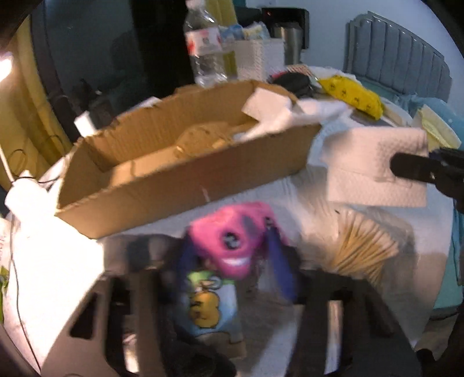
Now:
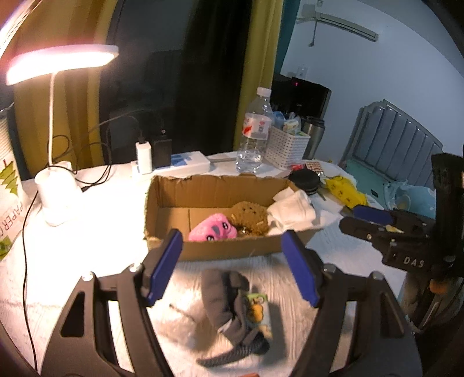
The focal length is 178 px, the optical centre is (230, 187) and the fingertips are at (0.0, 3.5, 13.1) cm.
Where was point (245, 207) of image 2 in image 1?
[193, 130]
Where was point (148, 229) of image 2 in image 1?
[62, 200]
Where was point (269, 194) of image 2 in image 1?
[233, 106]
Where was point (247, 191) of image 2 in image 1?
[197, 111]
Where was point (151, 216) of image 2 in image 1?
[79, 184]
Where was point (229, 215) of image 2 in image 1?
[175, 148]
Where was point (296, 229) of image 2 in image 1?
[275, 131]
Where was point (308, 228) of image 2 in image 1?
[293, 126]
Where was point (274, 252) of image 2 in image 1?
[246, 188]
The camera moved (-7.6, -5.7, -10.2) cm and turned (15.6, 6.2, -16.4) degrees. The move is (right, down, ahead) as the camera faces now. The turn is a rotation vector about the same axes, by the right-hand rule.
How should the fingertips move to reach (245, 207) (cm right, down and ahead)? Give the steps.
In image 1: (193, 130)
Lens distortion: small
With the camera's turn undone = (193, 130) rotated by (-15.6, -6.2, 16.4) degrees = (186, 169)
Disparity in x = 186 − 245 = -59 px
Pixels from centre = 186 − 230 = -44 px
Depth = (focal length × move right − pixels from centre × move ahead) ÷ disparity = (178 × (-7.6) − (-44) × (-10.2)) ÷ (-59) = (-1352.8 − 448.8) ÷ (-59) = -1801.6 ÷ (-59) = 30.5 cm
Right of the camera = (x − centre x) × depth ÷ focal length = (245 − 230) × 30.5 ÷ 178 = 2.6 cm
Down from the camera = (y − centre y) × depth ÷ focal length = (207 − 187) × 30.5 ÷ 178 = 3.4 cm
From the fingertips = (right, down, depth) − fingertips = (2.6, 3.4, 30.5) − (0.0, 3.5, 13.1) = (2.6, -0.1, 17.4) cm
Between the fingers? no
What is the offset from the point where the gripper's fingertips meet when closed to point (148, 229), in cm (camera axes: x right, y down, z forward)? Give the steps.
In image 1: (62, 200)
Lens distortion: too large to triangulate
Depth by eye ≈ 20.9 cm
Right of the camera ≈ -10.6 cm
Down from the camera ≈ 5.4 cm
From the fingertips = (right, down, depth) − fingertips = (-10.6, 5.4, 20.9) − (0.0, 3.5, 13.1) = (-10.6, 1.9, 7.8) cm
Between the fingers? no
